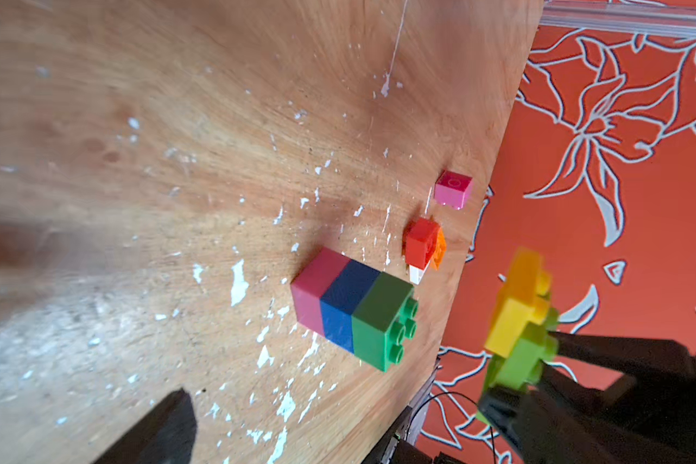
To make 'the blue brick located at x=356, y=278 is ___ the camera than the small pink brick located at x=454, y=183' true, which would you put in the blank, farther from or closer to? closer to
Pushed sideways the long way to the frame's border, which border does the small pink brick located at x=454, y=183 hit, right or left? left
If only the right half of the picture were kept, would the small pink brick located at x=454, y=183 be cropped out? no
Suppose we store range-from-camera for the blue brick located at x=356, y=278 and the small pink brick located at x=454, y=183. Which gets the minimum of the two ranges, the blue brick located at x=356, y=278 or the small pink brick located at x=454, y=183? the blue brick
